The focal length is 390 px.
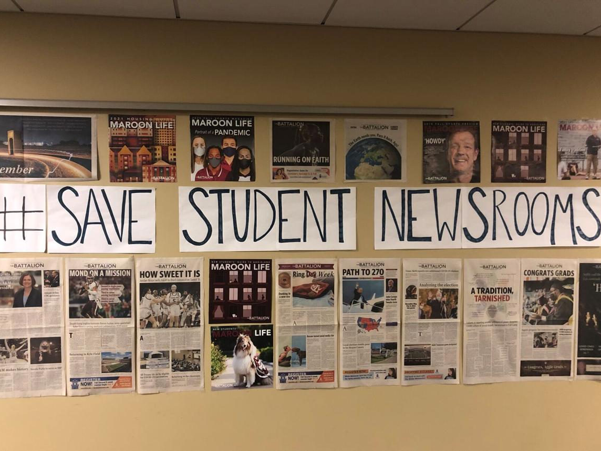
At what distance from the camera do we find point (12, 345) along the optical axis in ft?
4.30

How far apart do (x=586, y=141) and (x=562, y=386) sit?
93 cm

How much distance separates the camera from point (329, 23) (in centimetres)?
136

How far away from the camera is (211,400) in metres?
1.38

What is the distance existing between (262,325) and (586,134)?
140 centimetres

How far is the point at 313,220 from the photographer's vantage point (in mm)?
1398

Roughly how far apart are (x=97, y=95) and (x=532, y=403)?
1928mm

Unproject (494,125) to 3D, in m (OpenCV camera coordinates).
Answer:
(0.72, -0.37, 1.44)

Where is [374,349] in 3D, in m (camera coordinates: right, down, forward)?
(0.27, 0.46, 1.43)

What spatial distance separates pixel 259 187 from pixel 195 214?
0.24 meters

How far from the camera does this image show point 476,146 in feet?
4.72

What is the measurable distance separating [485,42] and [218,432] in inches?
67.5

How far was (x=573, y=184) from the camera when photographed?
1.47 m

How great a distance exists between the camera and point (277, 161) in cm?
138

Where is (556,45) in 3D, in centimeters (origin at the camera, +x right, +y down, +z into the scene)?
(95, -67, 145)

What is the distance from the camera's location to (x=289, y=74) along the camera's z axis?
1.37 meters

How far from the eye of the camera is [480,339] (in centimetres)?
146

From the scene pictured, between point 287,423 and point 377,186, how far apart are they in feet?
3.02
